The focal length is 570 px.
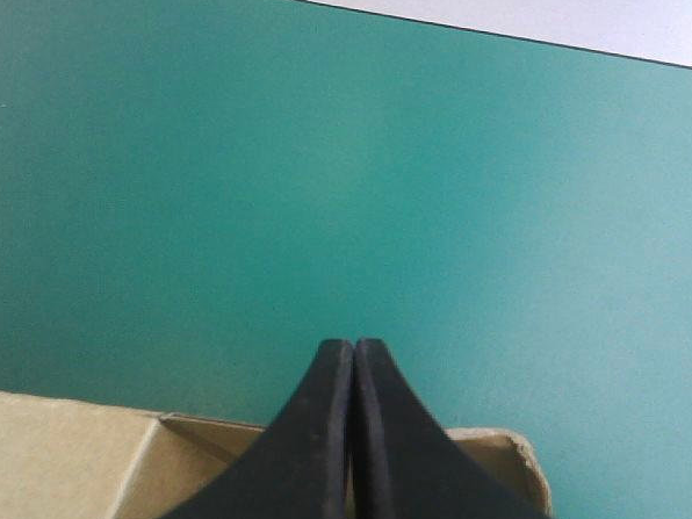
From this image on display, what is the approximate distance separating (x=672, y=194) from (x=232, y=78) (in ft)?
1.042

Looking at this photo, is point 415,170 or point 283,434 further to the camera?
point 415,170

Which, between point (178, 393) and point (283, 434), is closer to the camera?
point (283, 434)

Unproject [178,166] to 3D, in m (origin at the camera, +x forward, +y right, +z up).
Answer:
(0.417, -0.122, 0.068)

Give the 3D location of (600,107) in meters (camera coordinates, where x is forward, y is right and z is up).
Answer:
(0.353, 0.158, 0.094)

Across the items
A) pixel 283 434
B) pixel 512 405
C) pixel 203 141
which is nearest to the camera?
pixel 283 434

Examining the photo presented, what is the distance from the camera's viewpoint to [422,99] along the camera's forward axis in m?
0.397

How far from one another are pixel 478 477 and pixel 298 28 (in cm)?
43.9

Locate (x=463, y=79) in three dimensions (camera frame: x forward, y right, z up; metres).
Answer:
(0.392, 0.082, 0.125)

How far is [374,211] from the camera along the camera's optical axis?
37.7 cm

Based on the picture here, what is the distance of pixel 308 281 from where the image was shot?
0.367m

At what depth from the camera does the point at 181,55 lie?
0.465 metres

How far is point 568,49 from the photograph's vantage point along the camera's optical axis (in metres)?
0.374

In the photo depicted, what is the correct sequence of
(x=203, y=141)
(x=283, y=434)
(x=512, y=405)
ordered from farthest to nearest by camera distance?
(x=203, y=141) > (x=512, y=405) > (x=283, y=434)

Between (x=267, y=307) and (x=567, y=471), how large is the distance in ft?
0.620

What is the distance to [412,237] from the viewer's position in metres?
0.363

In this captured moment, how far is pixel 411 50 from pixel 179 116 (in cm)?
18.3

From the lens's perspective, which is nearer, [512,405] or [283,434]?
[283,434]

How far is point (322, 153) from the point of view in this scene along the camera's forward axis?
403 millimetres

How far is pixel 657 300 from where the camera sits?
11.94 inches

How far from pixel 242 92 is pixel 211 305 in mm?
175

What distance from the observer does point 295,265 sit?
1.221ft

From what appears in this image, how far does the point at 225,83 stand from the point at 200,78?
23mm
